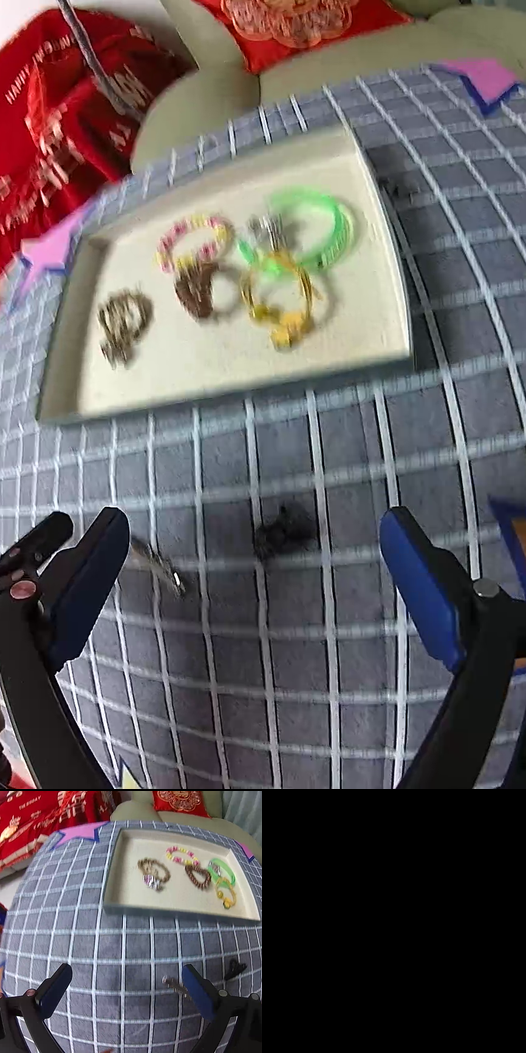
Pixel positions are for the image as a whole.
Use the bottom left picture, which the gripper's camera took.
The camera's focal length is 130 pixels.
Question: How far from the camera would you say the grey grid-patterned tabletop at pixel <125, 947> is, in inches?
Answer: 7.1 in

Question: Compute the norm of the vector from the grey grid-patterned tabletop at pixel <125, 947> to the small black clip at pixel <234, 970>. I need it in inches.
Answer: 7.1 in

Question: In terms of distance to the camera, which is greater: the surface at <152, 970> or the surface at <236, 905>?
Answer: The surface at <236, 905>

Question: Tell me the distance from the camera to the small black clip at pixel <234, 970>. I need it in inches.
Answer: 5.9 in

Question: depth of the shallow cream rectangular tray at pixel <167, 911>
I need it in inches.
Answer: 6.6 in

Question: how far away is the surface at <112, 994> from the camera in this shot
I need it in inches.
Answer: 6.1 in

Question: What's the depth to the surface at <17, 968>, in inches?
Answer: 6.4 in

